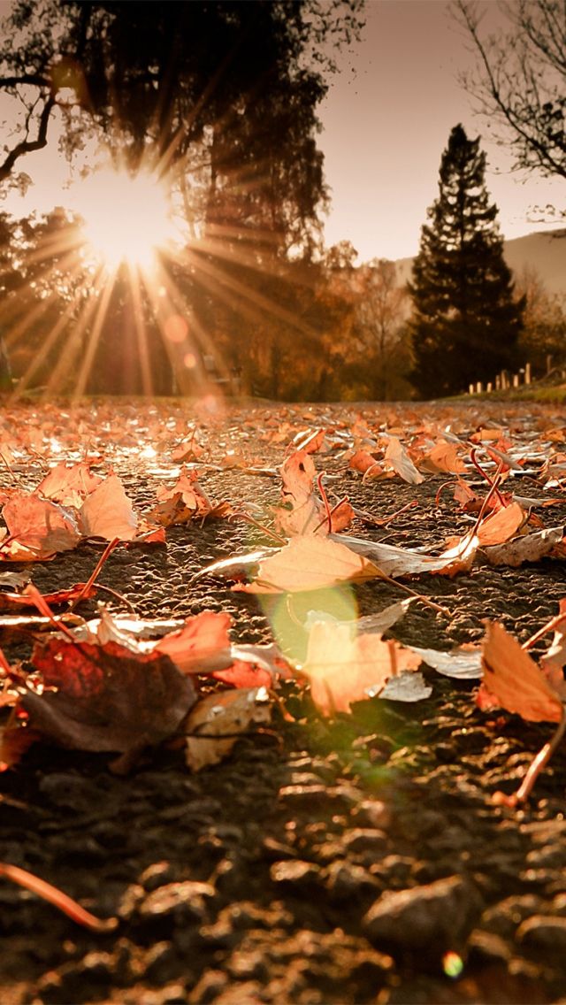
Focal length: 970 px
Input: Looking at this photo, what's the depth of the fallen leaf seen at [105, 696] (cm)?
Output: 23.5 cm
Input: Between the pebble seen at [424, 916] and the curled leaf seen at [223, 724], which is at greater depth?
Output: The curled leaf
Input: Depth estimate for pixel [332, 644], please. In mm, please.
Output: 244 mm
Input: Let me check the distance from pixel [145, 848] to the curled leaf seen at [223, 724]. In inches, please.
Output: 1.8 in
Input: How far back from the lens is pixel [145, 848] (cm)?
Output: 19.7 cm
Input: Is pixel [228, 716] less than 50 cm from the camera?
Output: Yes
